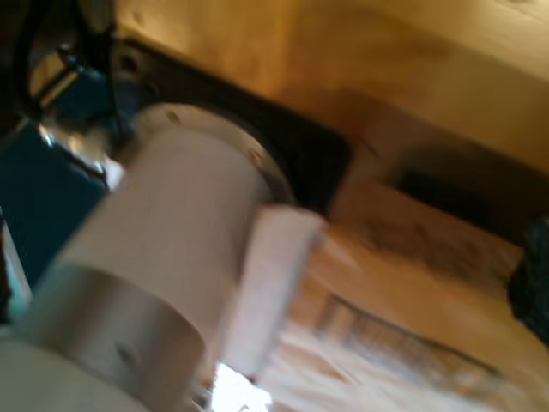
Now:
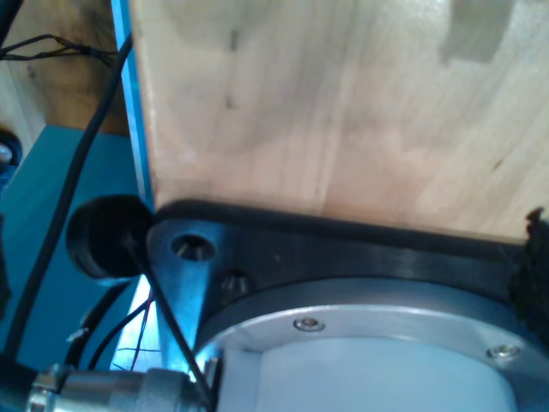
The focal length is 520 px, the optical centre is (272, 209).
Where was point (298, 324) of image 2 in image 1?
[170, 117]
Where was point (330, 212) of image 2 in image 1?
[189, 61]
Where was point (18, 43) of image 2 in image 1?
out of view
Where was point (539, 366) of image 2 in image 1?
[276, 170]
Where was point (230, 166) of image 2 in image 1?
[147, 24]
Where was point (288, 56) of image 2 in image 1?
out of view
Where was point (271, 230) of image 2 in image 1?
[161, 61]
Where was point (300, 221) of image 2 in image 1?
[176, 61]
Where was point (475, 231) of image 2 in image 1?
[249, 87]
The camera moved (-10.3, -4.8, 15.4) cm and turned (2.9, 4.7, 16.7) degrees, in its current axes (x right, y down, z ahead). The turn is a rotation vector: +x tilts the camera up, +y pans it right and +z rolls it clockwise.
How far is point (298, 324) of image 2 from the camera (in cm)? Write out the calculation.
In image 1: (170, 117)
Lens distortion: small
Without the rotation = (170, 117) rotated by (-2.9, -4.7, -16.7) degrees = (107, 182)
Disparity in x = 107 - 298 = -191 px
Pixels from centre = 107 - 272 = -165 px
Depth = (focal length * move right - pixels from centre * move ahead) / disparity = (520 * (-10.3) - (-165) * 15.4) / (-191) = (-5356 - (-2541)) / (-191) = -2815 / (-191) = 14.7 cm
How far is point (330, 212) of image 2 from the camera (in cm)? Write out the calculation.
In image 1: (189, 61)
Lens distortion: small
Without the rotation = (189, 61) rotated by (-2.9, -4.7, -16.7) degrees = (111, 122)
Disparity in x = 111 - 330 = -219 px
Pixels from centre = 111 - 272 = -161 px
Depth = (focal length * move right - pixels from centre * move ahead) / disparity = (520 * (-10.3) - (-161) * 15.4) / (-219) = (-5356 - (-2479.4)) / (-219) = -2876.6 / (-219) = 13.1 cm
